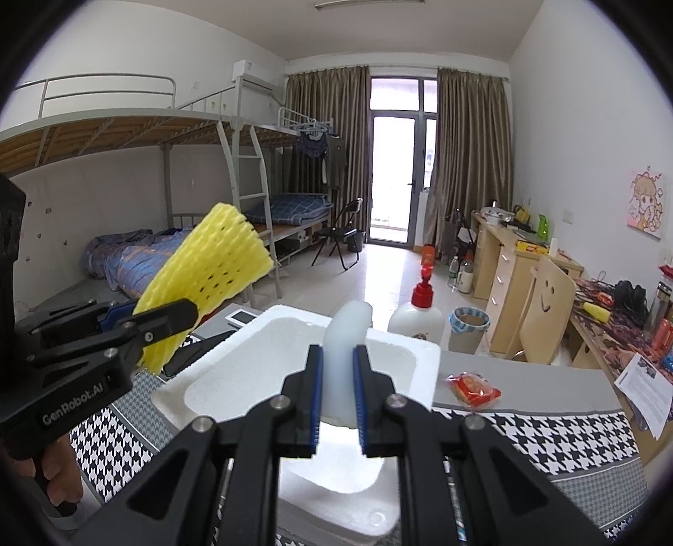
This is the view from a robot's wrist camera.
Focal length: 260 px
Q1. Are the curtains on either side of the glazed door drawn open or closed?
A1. Drawn open

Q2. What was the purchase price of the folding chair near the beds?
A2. The purchase price of the chair cannot be determined from the photograph.

Q3. What's the range from the camera to the spot at pixel <415, 108>? Give it in m.
A3. Approximately 2.871 m.

Q4. Give me the range from the camera to the bottle @ <416, 321>. Give it in m.
A4. Approximately 0.309 m.

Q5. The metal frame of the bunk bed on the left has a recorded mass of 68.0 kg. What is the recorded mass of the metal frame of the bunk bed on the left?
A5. The recorded mass of the bunk bed's metal frame is 68.0 kg.

Q6. Which one is closer up, the spot at pixel <467, 183> or the spot at pixel <302, 337>?
A6. The spot at pixel <302, 337>.

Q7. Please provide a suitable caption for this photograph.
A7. A robotic gripper works above a white foam container on a table in a room with bunk beds and desks.

